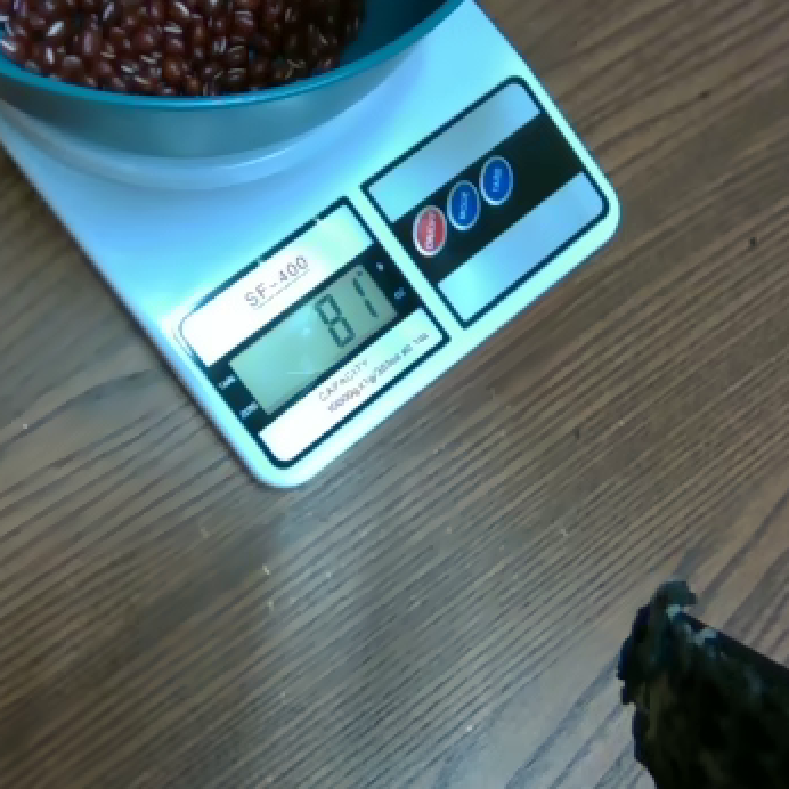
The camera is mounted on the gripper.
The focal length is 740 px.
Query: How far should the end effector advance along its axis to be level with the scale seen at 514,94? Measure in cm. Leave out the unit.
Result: 18.7
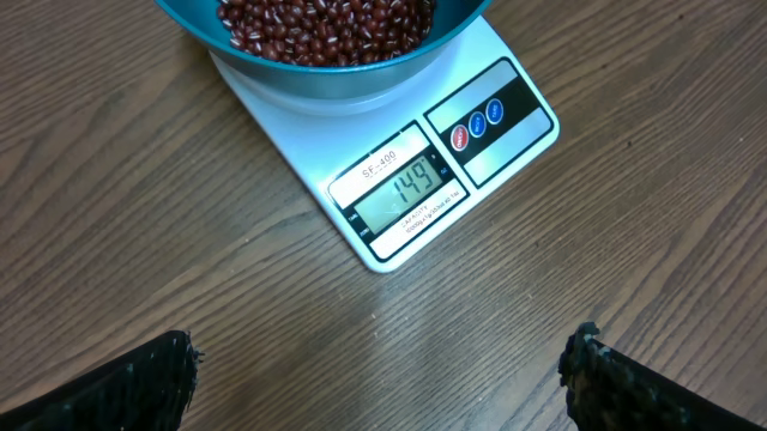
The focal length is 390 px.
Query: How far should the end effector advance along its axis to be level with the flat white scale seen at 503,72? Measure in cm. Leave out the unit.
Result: 18.6
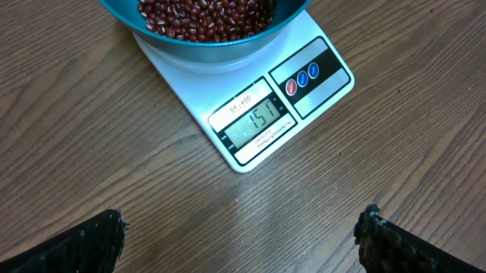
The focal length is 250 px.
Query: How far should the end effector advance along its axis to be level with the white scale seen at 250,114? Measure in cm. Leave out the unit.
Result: 14.2
